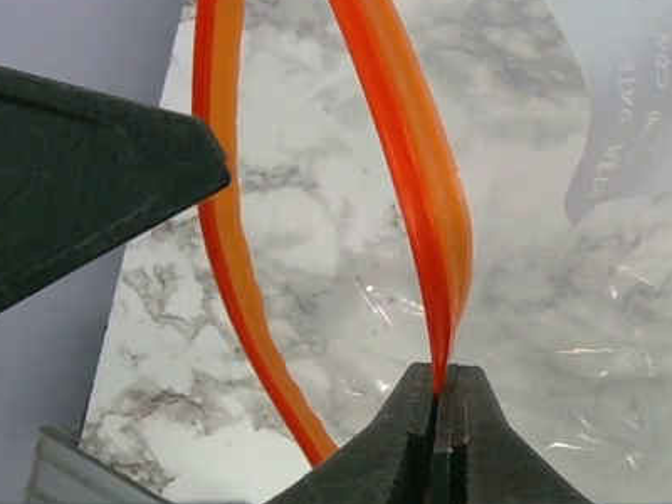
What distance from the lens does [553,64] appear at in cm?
36.0

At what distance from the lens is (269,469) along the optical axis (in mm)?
447

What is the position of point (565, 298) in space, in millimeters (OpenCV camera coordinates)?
(109, 22, 333)

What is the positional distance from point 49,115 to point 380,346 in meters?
0.298

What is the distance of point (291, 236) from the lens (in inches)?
18.38

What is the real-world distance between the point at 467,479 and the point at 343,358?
0.339 metres

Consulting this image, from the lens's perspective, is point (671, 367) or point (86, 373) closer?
point (671, 367)

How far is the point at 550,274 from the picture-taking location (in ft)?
1.119

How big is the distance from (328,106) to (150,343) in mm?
215

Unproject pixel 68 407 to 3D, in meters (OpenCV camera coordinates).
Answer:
(-0.210, 0.126, 0.630)

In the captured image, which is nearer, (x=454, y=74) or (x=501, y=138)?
(x=501, y=138)

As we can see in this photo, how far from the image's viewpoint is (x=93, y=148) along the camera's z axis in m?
0.125

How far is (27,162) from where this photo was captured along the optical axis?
0.405 feet

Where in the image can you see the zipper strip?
(425,202)

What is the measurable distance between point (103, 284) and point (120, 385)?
0.319ft

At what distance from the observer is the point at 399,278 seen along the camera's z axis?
403 mm

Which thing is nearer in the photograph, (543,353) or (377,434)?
(377,434)

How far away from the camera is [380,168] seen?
427 mm
